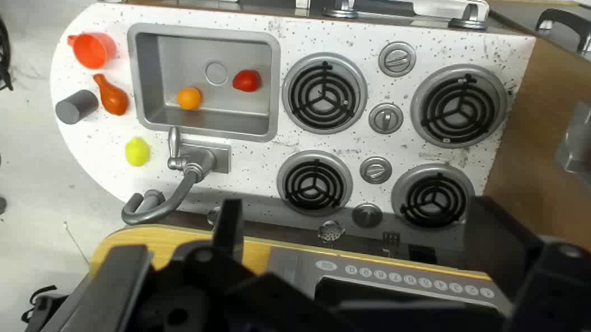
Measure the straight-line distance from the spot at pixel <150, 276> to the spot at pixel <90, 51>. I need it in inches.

Around 25.3 inches.

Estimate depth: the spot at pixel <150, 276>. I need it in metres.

Approximately 0.108 metres.

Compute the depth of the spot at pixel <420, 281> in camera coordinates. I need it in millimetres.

Looks like 533 millimetres.

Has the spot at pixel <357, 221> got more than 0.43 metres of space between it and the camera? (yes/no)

yes

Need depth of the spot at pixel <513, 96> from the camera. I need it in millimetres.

Close to 619 millimetres.

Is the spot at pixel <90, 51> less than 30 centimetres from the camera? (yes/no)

no

